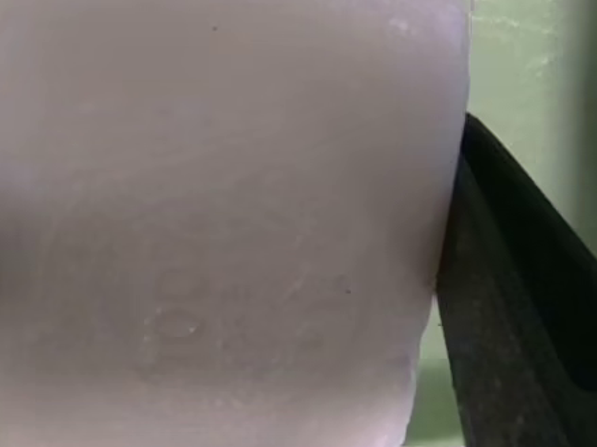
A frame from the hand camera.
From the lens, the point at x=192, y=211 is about 0.10 m away.
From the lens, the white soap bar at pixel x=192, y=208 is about 0.10 m away.
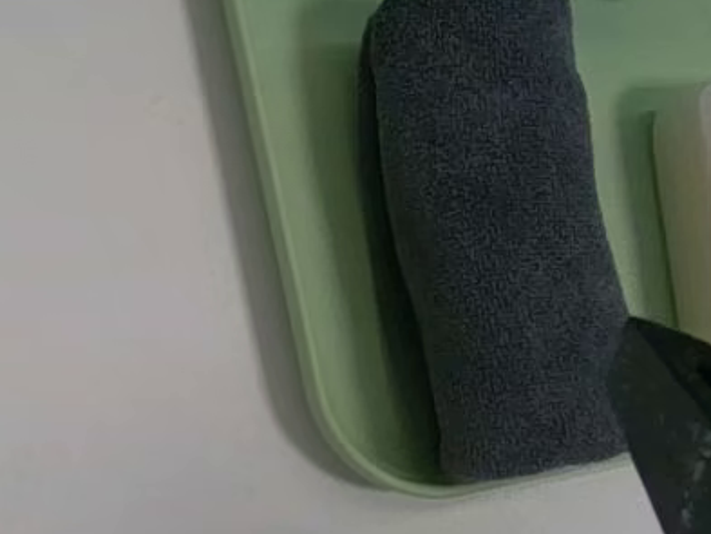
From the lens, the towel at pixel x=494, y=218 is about 0.30 m away.
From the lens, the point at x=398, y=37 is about 0.31 m away.
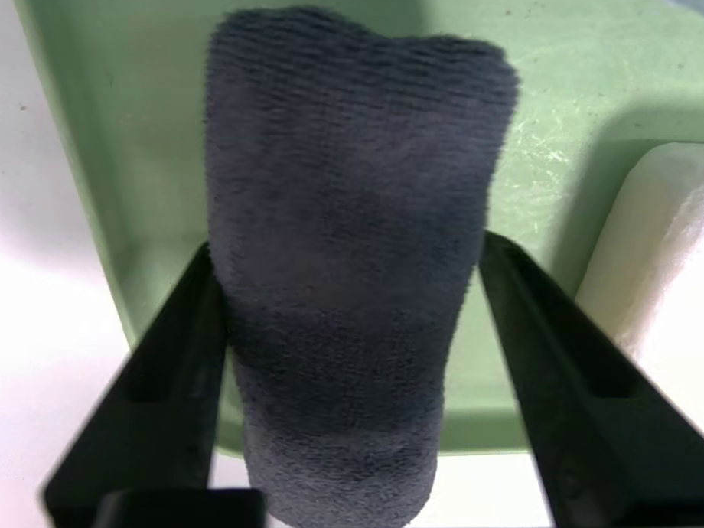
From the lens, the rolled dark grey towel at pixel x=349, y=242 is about 0.08 m away.
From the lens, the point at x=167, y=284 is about 0.13 m away.
